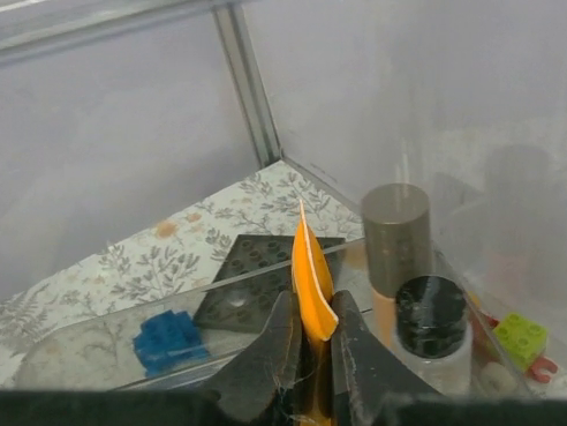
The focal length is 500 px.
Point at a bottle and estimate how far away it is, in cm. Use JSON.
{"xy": [432, 330], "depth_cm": 20.5}
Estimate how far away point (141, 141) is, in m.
0.64
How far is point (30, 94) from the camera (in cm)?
54.6
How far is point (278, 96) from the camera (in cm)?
64.4
